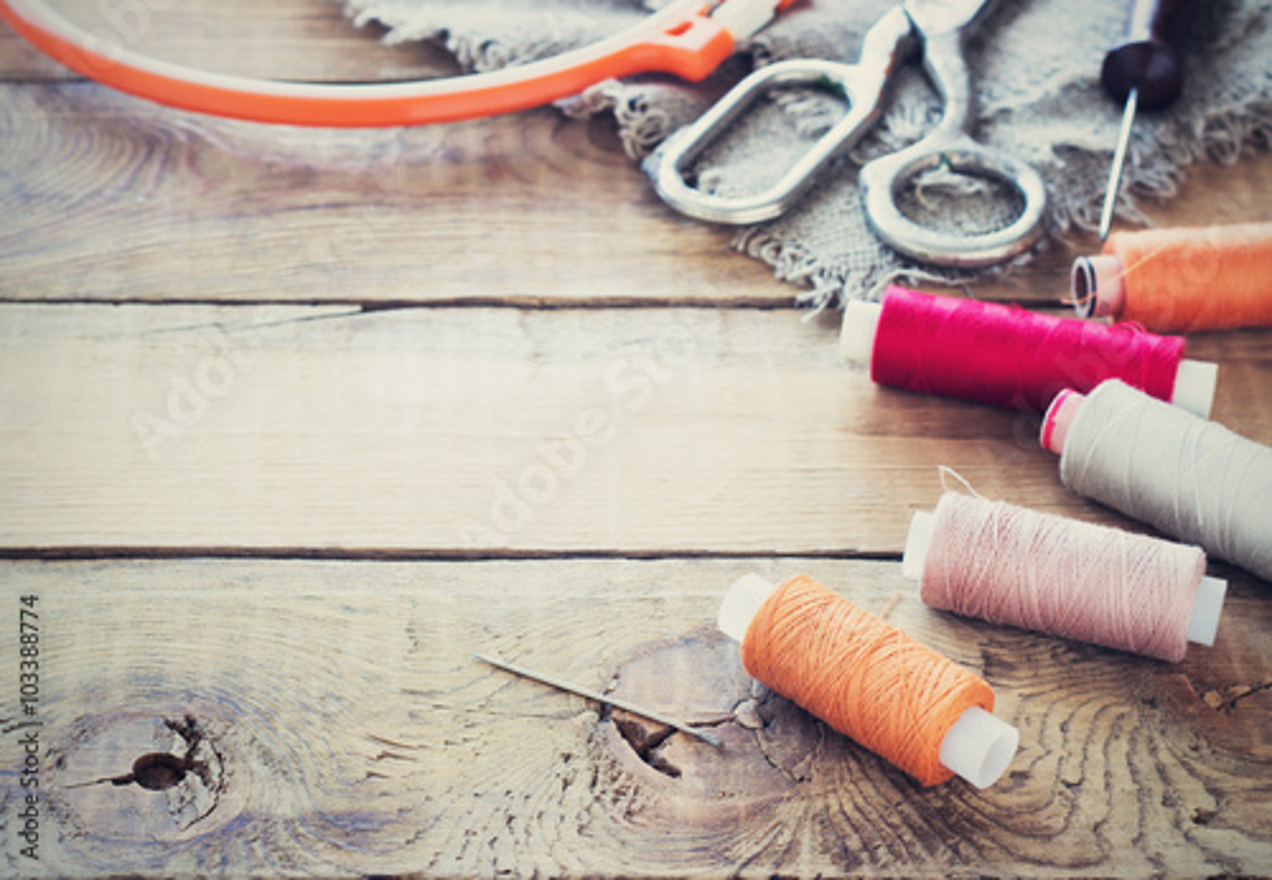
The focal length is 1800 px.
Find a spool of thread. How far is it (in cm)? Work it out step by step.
Pixel: (1013, 352)
Endpoints: (840, 334), (1214, 377)
Size in the image = sqrt((1214 - 840)^2 + (377 - 334)^2) = 376 px
Real size: about 7.7 cm
Depth = focal length * real size / size in the image = 1800 * 7.7 / 376 = 36.9 cm
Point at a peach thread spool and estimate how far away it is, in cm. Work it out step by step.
Pixel: (1062, 576)
Endpoints: (906, 540), (1219, 611)
Size in the image = sqrt((1219 - 906)^2 + (611 - 540)^2) = 321 px
Real size: about 5.9 cm
Depth = focal length * real size / size in the image = 1800 * 5.9 / 321 = 33.1 cm
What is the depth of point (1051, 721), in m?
0.327
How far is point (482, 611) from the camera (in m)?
0.345
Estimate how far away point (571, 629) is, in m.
0.343
